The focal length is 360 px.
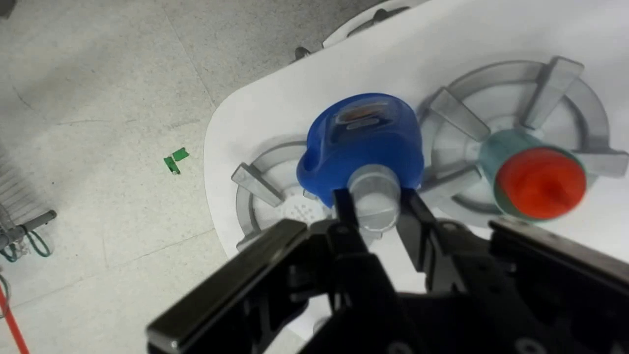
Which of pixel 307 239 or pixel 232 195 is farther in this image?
pixel 232 195

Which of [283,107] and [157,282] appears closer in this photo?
[283,107]

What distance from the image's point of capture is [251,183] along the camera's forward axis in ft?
1.024

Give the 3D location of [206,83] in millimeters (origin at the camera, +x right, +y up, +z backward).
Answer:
(-236, 204, -786)

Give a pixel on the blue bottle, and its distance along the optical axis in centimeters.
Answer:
(368, 135), 18.4 centimeters

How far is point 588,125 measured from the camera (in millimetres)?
247

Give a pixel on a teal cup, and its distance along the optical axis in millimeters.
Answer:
(506, 142), 229 millimeters

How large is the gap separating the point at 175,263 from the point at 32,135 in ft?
1.631

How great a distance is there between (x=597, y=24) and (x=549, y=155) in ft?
0.400

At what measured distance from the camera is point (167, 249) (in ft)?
3.177

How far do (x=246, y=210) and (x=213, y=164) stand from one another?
5.4 cm

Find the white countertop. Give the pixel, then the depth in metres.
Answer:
(268, 108), 0.308 metres

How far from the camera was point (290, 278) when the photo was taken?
116mm

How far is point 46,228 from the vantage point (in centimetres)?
104.1

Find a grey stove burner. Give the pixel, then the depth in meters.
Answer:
(256, 185), 0.312 meters

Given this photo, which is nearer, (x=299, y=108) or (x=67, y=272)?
(x=299, y=108)

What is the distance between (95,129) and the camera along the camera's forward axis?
0.892 m

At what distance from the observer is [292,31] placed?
0.710 m

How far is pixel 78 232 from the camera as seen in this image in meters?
1.018

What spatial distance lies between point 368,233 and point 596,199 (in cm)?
21.5

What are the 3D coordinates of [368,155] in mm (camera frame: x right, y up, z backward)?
(27, 11, -179)
